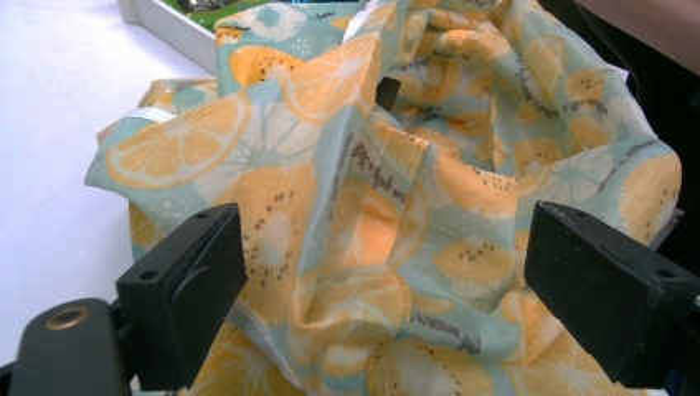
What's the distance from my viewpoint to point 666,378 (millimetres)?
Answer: approx. 61 millimetres
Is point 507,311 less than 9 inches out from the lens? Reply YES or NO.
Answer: YES
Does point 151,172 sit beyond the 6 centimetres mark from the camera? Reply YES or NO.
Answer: YES
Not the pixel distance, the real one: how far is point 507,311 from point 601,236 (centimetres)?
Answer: approx. 4.5 centimetres
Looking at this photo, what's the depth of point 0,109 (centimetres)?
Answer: approx. 22.6 centimetres
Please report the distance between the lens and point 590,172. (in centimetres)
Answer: approx. 14.6 centimetres
